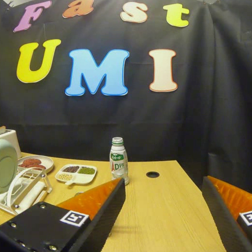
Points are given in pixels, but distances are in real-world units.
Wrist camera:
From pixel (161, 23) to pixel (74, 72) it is 695 millimetres.
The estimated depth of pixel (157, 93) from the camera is 900 millimetres.
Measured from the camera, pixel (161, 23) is 847 millimetres away.
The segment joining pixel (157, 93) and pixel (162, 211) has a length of 728 millimetres.
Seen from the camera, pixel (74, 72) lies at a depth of 843 millimetres.
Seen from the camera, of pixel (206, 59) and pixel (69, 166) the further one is pixel (206, 59).
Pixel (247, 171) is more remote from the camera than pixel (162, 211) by 226 millimetres.
